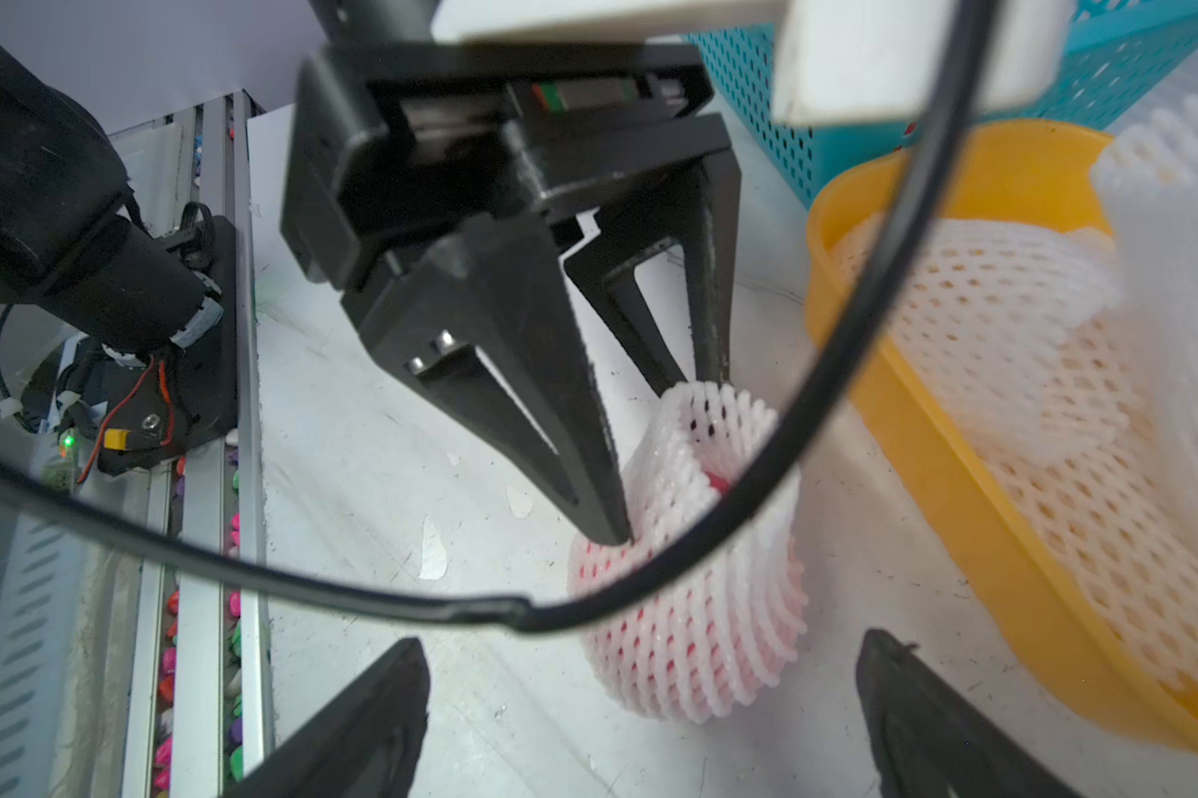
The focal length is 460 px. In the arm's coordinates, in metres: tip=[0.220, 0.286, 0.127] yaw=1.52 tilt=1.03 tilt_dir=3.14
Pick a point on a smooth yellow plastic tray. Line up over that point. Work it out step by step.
Smooth yellow plastic tray: at (1027, 160)
Going straight down, the gripper lands at: (646, 669)
Offset right in the image ≈ 0.196 m
Offset up in the image ≈ 0.217 m
Image right, in the arm's axes = (cos(yaw), sin(yaw)) = (cos(1.52), sin(1.52)) = (0.051, 0.999)
Image up, in the arm's axes = (-sin(yaw), cos(yaw)) = (-0.999, 0.051)
Move = offset right · image right + offset up · image up = 0.196 · (0.051, 0.999) + 0.217 · (-0.999, 0.051) = (-0.207, 0.207) m
New position = tip + move = (0.220, 0.286) + (-0.207, 0.207) = (0.013, 0.493) m
Distance to move = √((-0.207)² + 0.207²) = 0.293 m
Already lined up (within 0.02 m)? 0.293 ≥ 0.02, so no
